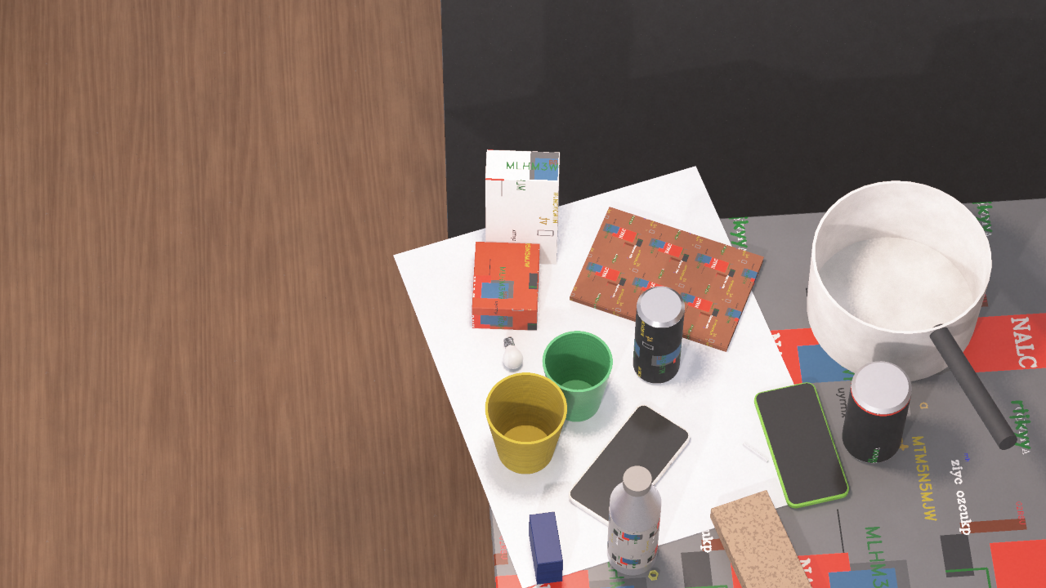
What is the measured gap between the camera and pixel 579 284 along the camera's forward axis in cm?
373.1

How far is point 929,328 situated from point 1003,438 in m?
0.169

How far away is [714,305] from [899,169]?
0.722 metres

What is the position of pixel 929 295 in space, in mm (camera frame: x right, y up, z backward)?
(466, -1, -3734)

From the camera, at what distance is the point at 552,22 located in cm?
400.6

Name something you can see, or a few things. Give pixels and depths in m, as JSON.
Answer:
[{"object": "pot", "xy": [903, 287], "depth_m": 3.739}, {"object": "box", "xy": [506, 286], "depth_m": 3.686}]

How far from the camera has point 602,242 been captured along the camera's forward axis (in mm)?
3760

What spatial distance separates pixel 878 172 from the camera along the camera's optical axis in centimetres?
435.9

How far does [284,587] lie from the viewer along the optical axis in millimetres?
4556

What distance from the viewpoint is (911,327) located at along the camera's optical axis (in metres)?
3.711

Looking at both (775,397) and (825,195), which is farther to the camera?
(825,195)

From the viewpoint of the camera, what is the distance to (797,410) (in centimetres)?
364.9

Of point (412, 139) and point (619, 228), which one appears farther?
point (412, 139)

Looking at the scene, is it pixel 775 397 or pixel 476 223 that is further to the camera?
pixel 476 223

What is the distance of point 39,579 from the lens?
4.561 metres

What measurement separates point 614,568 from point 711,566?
106 mm

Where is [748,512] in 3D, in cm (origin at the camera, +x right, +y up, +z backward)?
(24.7, -23.9, -356.7)

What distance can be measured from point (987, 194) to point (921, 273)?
27.95 inches
